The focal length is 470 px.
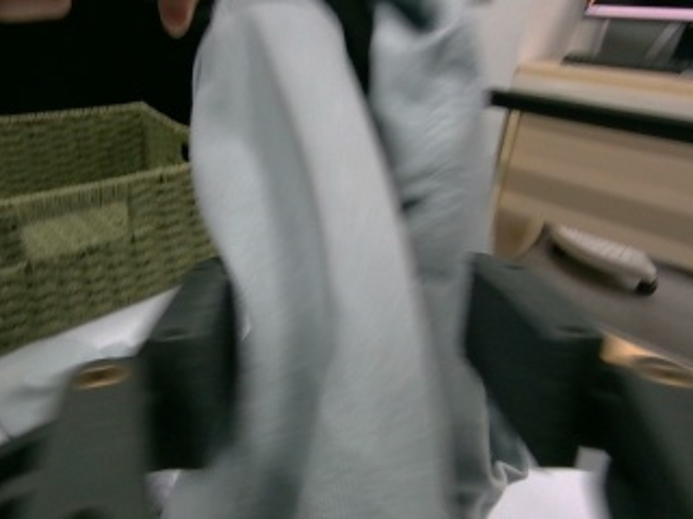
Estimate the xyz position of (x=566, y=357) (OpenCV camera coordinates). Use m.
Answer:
(0.033, 0.015, 0.072)

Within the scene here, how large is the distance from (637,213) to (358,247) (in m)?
1.40

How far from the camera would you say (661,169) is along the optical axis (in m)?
1.19

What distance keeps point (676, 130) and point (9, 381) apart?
1065 millimetres

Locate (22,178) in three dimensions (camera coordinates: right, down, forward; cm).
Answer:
(-37.5, -9.4, 51.7)

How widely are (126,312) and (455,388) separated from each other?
364 mm

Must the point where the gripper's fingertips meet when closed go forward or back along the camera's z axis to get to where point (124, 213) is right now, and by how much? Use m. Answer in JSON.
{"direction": "forward", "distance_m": 0.261}

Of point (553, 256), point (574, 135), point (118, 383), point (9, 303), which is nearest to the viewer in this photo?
point (118, 383)

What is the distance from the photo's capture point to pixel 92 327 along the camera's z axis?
0.38 metres

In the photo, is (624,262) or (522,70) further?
(624,262)

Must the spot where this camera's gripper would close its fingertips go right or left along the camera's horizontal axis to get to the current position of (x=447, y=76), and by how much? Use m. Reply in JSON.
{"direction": "right", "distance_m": 0.020}

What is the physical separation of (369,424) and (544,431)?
28 mm

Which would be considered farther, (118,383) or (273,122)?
(273,122)

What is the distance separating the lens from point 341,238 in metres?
0.08

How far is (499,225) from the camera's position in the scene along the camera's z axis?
1.61 m

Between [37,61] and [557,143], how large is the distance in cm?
122.0

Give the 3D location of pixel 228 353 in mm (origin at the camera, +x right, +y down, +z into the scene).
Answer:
(-21, 17, 82)

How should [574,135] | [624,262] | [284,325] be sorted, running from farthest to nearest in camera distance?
[624,262]
[574,135]
[284,325]

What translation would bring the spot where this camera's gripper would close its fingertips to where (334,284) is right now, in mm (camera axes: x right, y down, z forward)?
(-3, -2, -35)

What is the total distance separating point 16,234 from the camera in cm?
31.8

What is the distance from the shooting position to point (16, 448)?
62mm

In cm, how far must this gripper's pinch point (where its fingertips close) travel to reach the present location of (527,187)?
142.0

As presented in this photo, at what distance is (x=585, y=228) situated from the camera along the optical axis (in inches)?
53.21

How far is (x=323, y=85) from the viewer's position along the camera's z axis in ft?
0.27

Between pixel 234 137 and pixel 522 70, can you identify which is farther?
pixel 522 70

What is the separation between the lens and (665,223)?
1228 mm

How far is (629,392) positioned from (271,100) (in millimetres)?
73
